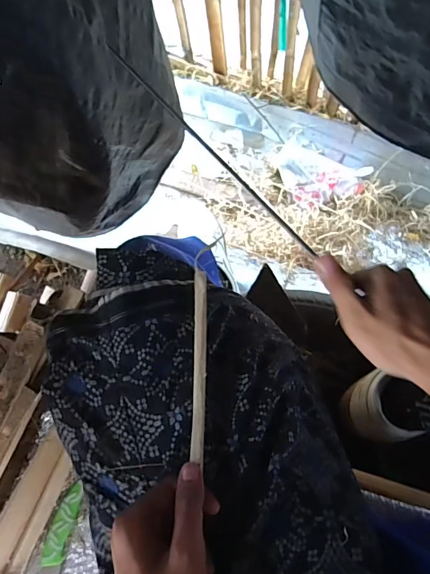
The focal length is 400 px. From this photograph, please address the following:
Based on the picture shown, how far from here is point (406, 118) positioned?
20.26 inches

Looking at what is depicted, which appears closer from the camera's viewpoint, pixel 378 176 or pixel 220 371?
pixel 220 371

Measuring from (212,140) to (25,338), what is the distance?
0.806 metres

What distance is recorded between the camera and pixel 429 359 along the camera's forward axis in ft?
0.895

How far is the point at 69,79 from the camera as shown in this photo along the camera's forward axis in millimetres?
417

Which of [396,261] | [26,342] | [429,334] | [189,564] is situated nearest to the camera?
[189,564]

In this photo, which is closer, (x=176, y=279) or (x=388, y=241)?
(x=176, y=279)

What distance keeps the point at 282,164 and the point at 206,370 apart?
837 millimetres

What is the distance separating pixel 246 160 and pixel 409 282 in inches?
32.18

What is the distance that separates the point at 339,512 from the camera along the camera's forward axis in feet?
1.011

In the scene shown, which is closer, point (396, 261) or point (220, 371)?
point (220, 371)

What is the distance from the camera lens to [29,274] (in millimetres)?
1110

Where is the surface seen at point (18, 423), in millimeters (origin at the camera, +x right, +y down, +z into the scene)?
(-206, 143, 439)

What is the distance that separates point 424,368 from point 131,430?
22.9cm

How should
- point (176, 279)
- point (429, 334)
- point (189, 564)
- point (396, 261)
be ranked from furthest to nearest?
1. point (396, 261)
2. point (176, 279)
3. point (429, 334)
4. point (189, 564)

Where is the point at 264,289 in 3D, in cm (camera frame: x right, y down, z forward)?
(7.7, 0.4, 61.6)

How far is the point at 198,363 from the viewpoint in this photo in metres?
0.343

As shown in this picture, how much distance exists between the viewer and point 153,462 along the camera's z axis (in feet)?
1.073

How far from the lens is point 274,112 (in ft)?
3.337

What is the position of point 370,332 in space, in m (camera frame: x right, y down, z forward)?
(0.116, 0.034, 0.294)

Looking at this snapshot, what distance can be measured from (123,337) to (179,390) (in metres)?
0.065

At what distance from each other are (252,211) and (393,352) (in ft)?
2.571

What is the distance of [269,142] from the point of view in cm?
105.8
